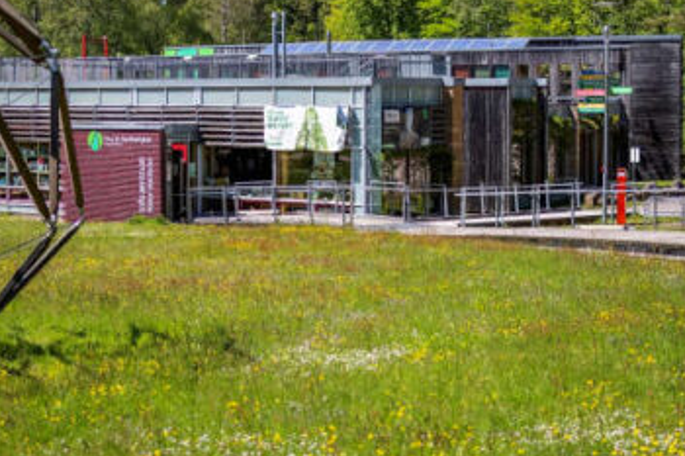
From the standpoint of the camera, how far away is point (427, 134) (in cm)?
3789

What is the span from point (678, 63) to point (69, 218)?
2815cm

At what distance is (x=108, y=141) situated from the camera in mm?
36484

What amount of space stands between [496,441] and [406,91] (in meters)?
26.7

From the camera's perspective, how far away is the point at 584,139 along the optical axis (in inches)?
1941

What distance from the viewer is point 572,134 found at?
47.6m

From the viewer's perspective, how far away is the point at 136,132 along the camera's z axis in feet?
118

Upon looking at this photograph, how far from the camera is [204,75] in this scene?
46149mm

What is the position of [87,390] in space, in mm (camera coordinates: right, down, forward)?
(-2715, 1724, 12712)

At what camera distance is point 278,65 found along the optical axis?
141 feet

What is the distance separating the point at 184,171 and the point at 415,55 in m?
10.3

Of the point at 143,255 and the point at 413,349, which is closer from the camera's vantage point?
the point at 413,349

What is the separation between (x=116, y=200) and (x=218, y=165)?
4.03 m

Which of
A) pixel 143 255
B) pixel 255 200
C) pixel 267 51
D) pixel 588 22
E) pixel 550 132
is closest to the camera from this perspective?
pixel 143 255

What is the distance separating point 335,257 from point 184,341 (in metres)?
9.23

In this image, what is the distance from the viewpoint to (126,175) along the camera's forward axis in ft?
119

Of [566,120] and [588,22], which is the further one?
[588,22]

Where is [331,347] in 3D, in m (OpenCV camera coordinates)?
(-0.14, 1.49, 14.97)

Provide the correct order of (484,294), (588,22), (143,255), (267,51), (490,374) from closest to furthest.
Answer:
(490,374)
(484,294)
(143,255)
(267,51)
(588,22)

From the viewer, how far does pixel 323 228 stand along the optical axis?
31.5 meters

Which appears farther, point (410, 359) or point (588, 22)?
point (588, 22)

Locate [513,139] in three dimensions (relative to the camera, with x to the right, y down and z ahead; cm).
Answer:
(604, -311, 4221)

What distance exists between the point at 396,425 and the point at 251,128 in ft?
88.6
